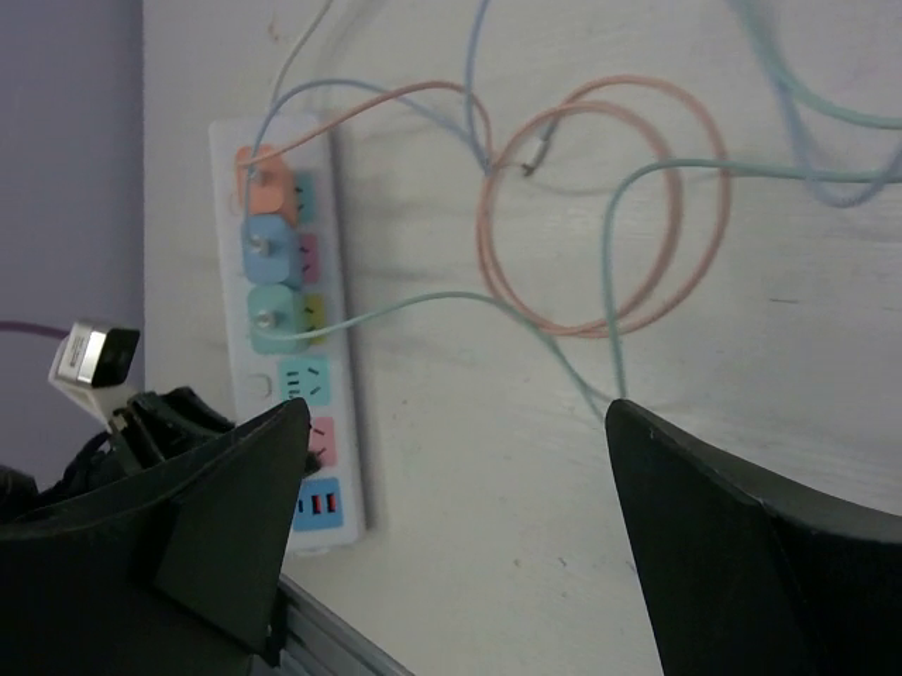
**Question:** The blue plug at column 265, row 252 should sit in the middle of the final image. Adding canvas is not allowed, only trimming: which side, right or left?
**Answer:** right

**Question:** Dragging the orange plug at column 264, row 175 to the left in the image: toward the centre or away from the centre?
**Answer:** away from the centre

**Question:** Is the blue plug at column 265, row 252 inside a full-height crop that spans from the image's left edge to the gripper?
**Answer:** yes

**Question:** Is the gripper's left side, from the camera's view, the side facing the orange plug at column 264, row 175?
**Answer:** yes

